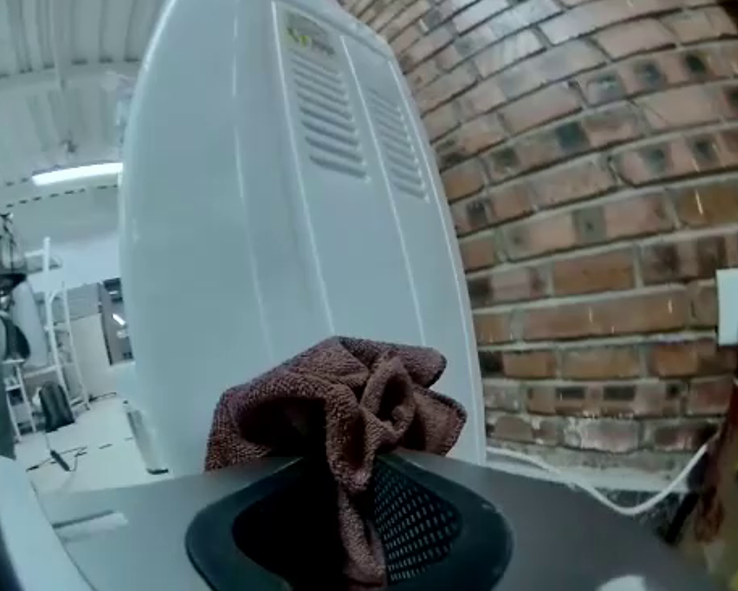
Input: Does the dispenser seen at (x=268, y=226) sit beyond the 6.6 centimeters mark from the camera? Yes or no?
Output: yes
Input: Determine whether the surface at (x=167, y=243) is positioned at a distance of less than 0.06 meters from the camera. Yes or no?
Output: no
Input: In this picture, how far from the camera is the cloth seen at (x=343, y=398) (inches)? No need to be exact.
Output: Roughly 3 inches from the viewpoint.
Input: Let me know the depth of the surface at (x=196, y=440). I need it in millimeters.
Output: Somewhere near 76 millimeters.
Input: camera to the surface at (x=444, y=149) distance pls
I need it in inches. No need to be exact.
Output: Approximately 15 inches.
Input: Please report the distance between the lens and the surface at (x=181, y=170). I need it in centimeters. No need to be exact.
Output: I'd estimate 8 centimeters.
